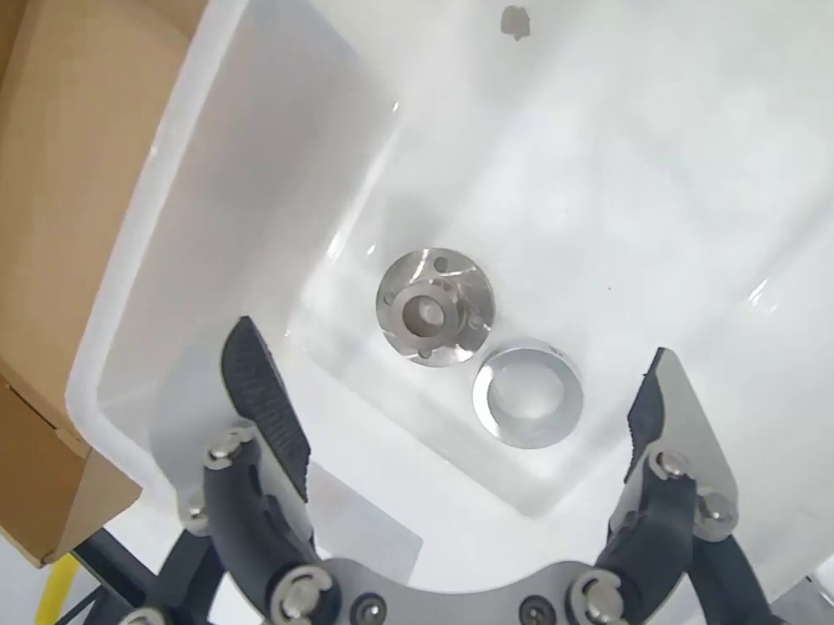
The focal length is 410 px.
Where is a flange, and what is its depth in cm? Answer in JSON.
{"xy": [477, 305], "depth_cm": 17.9}
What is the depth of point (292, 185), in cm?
15.9
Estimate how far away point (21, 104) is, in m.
0.218
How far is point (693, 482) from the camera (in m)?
0.080
